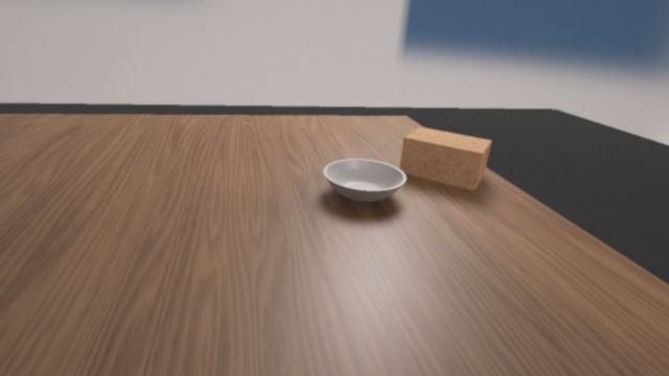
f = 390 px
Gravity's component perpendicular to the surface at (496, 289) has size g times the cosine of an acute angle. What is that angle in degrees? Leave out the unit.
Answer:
0
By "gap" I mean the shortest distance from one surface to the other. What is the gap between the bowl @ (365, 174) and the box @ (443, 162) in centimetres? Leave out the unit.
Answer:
5
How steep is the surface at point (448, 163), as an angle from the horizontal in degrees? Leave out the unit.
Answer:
90
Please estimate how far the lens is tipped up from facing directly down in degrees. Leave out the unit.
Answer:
66
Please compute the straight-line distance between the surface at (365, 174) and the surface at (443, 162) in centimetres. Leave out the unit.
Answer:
12
